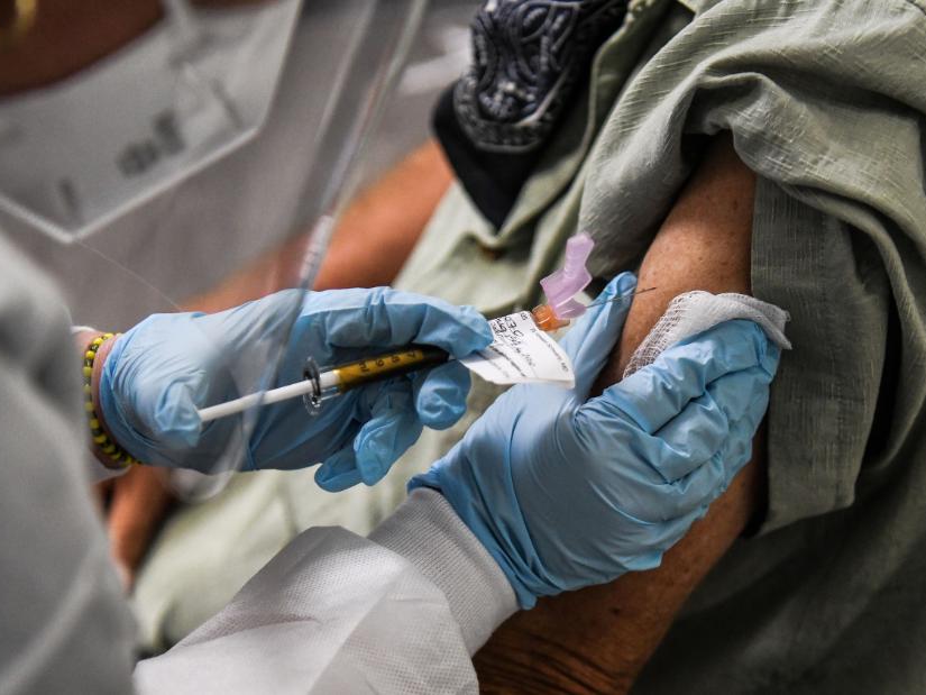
the blue nitrile glove at (285, 429) depth from viewpoint: 581 mm.
the beaded bracelet at (90, 410) to the blue nitrile glove at (285, 429) dist: 71 mm.
Distance (the syringe at (365, 369), the pink needle safety cap at (569, 277)): 86 mm.
point-to-point distance the surface at (631, 225)–the surface at (3, 36): 294 mm.
